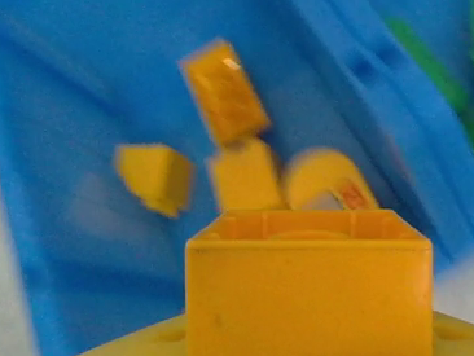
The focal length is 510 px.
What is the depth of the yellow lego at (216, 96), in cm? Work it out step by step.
Actual size ≈ 3.3 cm
Edge pixels: (198, 106), (249, 81)
Size in pixels = sqrt((249 - 198)^2 + (106 - 81)^2) = 57 px
Distance = focal length * actual size / size in pixels = 510 * 3.3 / 57 = 29.5 cm
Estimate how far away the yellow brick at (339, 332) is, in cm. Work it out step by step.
Actual size ≈ 3.0 cm
Edge pixels: (188, 332), (431, 332)
Size in pixels = 431 - 188 = 243 px
Distance = focal length * actual size / size in pixels = 510 * 3.0 / 243 = 6.3 cm
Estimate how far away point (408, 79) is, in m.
0.172
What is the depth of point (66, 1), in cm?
27.9
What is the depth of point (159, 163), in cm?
27.8
